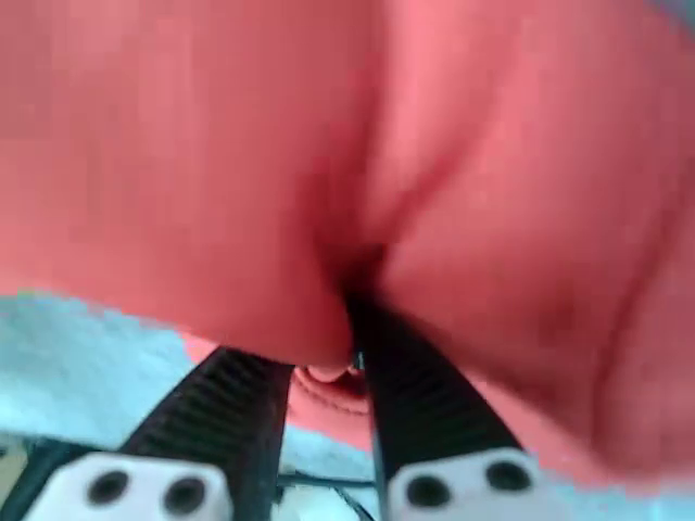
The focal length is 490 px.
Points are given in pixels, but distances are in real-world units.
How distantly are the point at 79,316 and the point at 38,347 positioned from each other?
4.1cm

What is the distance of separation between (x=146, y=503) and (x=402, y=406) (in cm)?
4.7

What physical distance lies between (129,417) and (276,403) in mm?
156

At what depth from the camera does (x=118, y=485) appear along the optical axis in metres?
0.08

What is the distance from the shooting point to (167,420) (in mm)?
90

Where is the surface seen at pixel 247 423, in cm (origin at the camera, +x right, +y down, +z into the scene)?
(-1.7, 3.1, 9.1)

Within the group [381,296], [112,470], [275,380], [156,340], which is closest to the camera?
[112,470]

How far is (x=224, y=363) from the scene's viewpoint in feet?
0.34

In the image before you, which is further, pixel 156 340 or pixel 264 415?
pixel 156 340

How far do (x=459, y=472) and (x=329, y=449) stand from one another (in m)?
0.14

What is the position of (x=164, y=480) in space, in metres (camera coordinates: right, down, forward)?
(-0.027, 0.034, 0.075)

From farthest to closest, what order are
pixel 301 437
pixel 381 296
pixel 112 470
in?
pixel 301 437 > pixel 381 296 > pixel 112 470

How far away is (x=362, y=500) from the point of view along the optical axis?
240 mm

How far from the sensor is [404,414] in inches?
3.65

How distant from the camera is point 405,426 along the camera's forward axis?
0.295 ft

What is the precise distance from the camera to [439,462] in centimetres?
7.7

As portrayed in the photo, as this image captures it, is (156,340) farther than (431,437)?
Yes

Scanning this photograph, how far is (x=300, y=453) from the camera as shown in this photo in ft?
0.71

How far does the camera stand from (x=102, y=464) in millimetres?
78

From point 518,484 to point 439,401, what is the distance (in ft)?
0.07

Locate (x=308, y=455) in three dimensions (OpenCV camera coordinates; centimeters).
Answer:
(-1.5, 8.9, 21.7)

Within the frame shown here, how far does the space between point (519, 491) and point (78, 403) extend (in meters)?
0.21

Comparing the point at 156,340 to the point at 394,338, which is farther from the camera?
the point at 156,340
